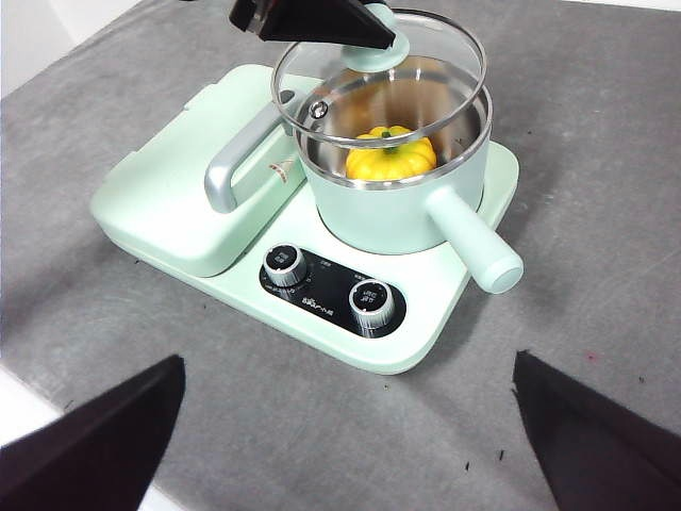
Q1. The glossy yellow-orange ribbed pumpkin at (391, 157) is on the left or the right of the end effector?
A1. right

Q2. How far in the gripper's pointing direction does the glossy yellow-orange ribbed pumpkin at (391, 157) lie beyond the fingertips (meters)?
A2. 0.296

